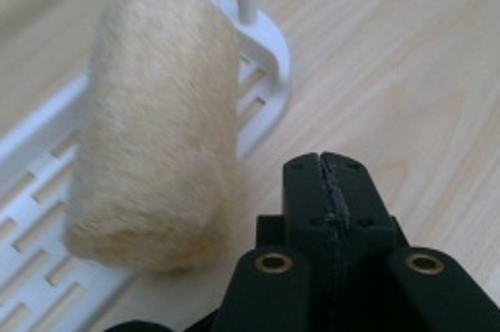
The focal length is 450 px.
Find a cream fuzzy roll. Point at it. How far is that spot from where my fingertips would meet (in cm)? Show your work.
Where the fingertips would meet: at (319, 192), depth ~ 11.4 cm
Cream fuzzy roll: at (153, 161), depth ~ 12.0 cm
Forward = object depth - fingertip depth = 12.0 - 11.4 = 0.6 cm
Right of the fingertips ~ -4.4 cm
Down from the fingertips ~ -0.8 cm
Total distance = sqrt(forward**2 + right**2 + down**2) = sqrt(0.6**2 + (-4.4)**2 + (-0.8)**2) = 4.5 cm
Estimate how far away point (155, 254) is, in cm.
13.2
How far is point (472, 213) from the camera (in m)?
0.167
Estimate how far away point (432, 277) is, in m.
0.068
